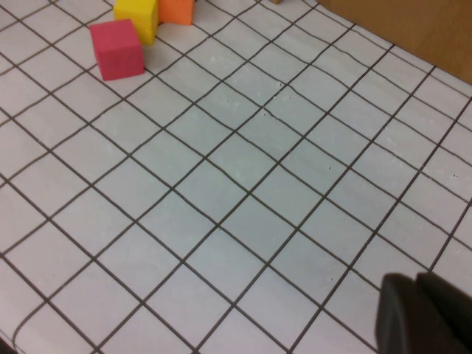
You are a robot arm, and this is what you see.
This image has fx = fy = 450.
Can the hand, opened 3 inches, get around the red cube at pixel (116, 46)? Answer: yes
